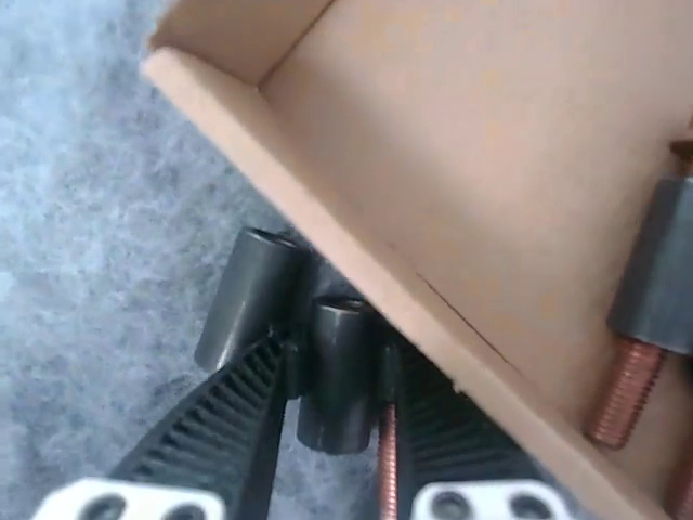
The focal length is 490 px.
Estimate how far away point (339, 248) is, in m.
0.09
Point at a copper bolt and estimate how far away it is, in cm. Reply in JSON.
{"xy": [636, 367], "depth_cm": 10.2}
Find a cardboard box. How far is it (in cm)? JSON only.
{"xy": [466, 152], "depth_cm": 11.1}
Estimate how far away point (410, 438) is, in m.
0.09
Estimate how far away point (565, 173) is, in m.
0.11
